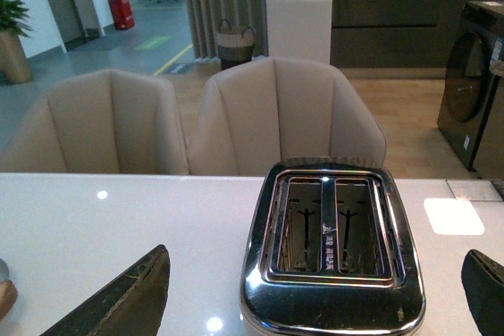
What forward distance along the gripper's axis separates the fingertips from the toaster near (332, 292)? 4.8 inches
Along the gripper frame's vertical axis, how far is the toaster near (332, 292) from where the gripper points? 5.8 inches down
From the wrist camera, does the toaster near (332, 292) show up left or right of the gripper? Right
